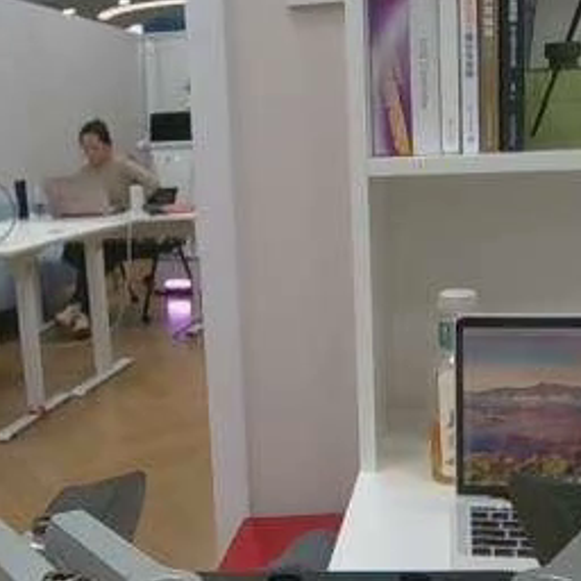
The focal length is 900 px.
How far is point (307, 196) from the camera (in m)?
1.203
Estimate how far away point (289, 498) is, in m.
1.293
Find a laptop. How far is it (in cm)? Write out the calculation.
Position in the image: (71, 196)
Edges: (46, 196), (107, 196)
Size in the image = 107 - 46 = 61 px
True size ≈ 34.4 cm
Depth = focal length * true size / size in the image = 900 * 34.4 / 61 = 507.5 cm
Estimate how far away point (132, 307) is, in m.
5.551
